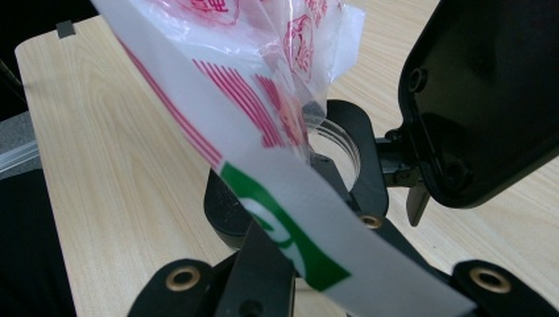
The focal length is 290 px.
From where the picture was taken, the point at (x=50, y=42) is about 377 mm away.
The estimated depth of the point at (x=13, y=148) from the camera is 1157 mm.
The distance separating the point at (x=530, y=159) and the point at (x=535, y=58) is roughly 25 mm.
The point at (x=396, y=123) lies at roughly 243 mm from the camera.
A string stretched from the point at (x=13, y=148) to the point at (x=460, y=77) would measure 1556 mm.
